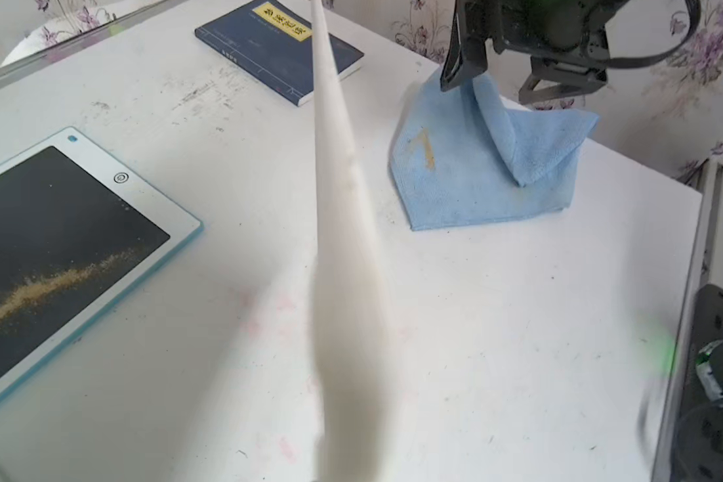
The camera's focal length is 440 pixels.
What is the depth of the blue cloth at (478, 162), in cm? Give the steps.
Real size ~ 20.5 cm
Edges: (397, 135), (572, 193)
Size in pixels = sqrt((572 - 397)**2 + (193 - 135)**2) = 184 px
Distance from the camera = focal length * real size / size in pixels = 440 * 20.5 / 184 = 49.0 cm
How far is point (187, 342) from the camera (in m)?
0.34
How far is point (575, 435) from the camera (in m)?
0.35
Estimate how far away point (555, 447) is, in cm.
33.9
